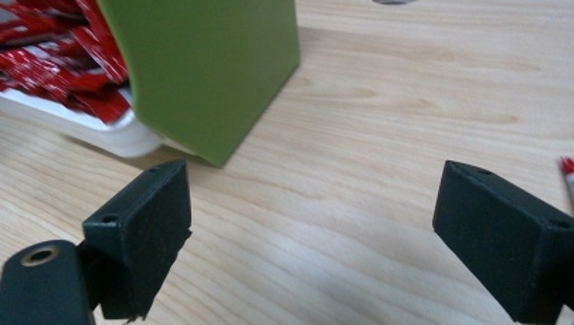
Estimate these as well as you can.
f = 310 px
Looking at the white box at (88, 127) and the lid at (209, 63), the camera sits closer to the white box.
